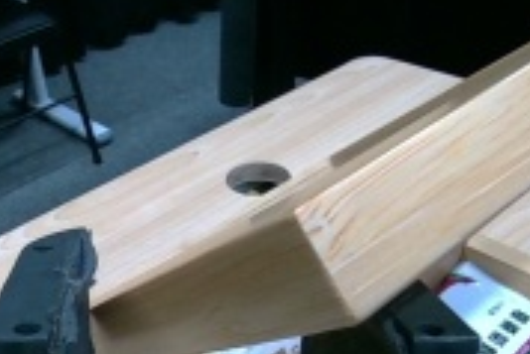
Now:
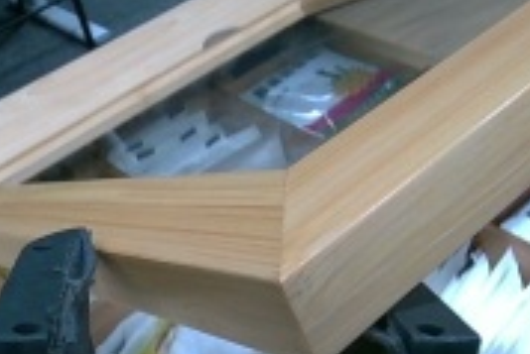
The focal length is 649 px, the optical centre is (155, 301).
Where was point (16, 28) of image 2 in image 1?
[20, 122]
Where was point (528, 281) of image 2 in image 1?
out of view
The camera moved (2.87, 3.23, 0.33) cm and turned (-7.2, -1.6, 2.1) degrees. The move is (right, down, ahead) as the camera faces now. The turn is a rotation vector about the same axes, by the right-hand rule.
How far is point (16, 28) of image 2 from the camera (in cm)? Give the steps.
In image 1: (20, 122)
Lens distortion: small
Without the rotation = (20, 122) rotated by (7.2, 1.6, -2.1) degrees = (25, 37)
Shift in x = 25 - 16 = 9 px, too small to triangulate
Estimated depth ≈ 206.2 cm
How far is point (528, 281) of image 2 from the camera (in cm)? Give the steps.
In image 1: out of view, so can't triangulate
Estimated depth ≈ 21.4 cm
